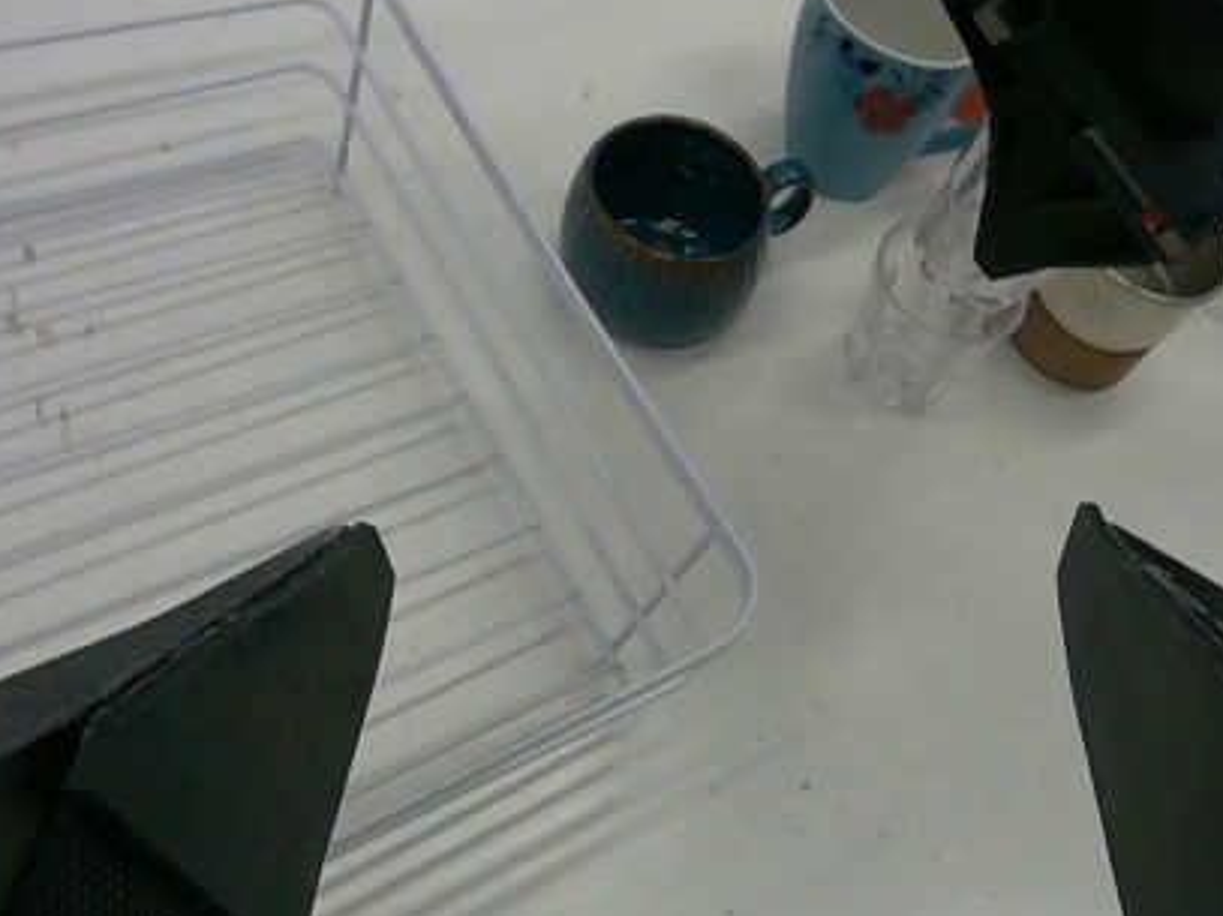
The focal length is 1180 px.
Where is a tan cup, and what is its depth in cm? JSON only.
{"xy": [1095, 322], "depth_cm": 50.0}
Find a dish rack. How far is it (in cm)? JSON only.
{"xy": [178, 283], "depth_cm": 45.1}
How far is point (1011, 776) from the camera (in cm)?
43.7
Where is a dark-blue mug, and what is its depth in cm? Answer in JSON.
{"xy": [674, 211], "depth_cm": 49.7}
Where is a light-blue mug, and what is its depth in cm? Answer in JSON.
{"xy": [881, 67], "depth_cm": 46.9}
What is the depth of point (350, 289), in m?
0.469
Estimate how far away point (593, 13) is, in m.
0.585
